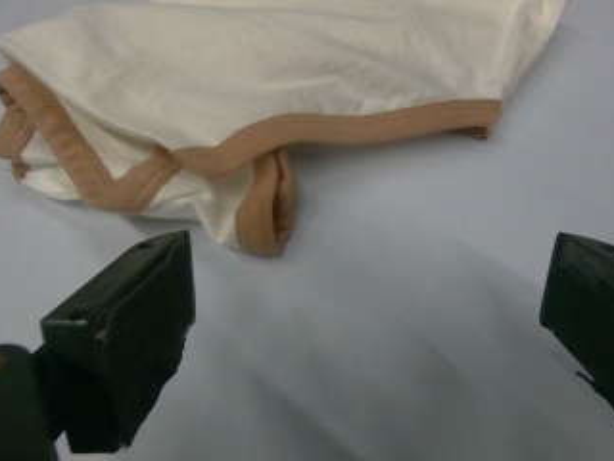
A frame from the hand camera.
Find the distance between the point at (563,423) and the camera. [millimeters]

109 mm.

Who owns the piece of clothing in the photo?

Can't tell from the photo

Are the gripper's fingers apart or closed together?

Apart

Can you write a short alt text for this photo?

A cream garment with brown trim lies on a pale surface in front of a gripper's two dark fingers.

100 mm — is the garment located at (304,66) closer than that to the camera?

No.

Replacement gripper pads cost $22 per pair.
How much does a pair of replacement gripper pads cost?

A pair of replacement gripper pads costs $22.

